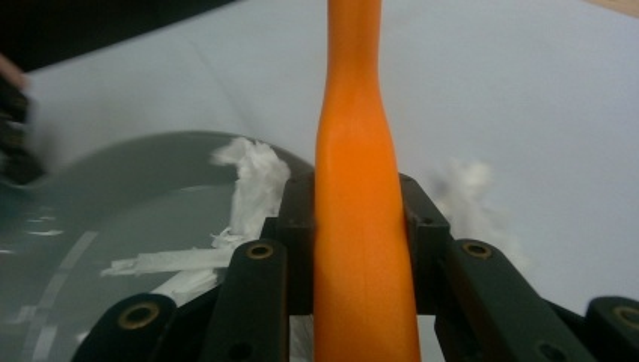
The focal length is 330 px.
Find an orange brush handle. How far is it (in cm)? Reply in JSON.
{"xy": [365, 297], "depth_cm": 7.1}
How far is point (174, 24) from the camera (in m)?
0.331
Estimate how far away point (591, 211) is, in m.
0.160
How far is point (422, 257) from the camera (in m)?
0.078
